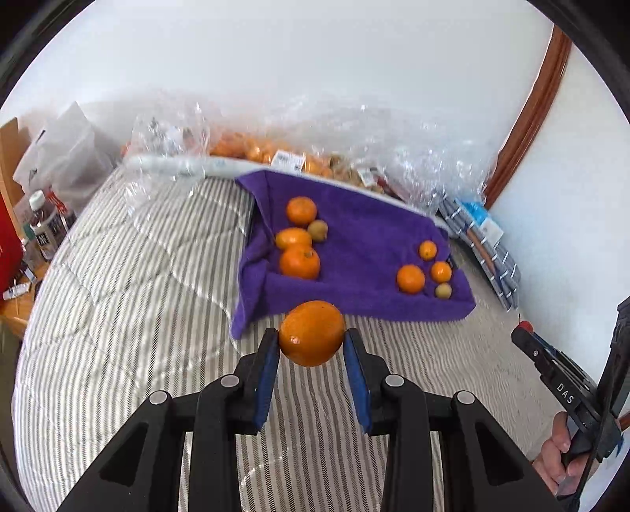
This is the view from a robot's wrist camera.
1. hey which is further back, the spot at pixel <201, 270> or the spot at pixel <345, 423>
The spot at pixel <201, 270>
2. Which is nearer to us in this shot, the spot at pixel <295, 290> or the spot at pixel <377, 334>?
The spot at pixel <295, 290>
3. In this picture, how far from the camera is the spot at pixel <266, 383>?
8.4 cm
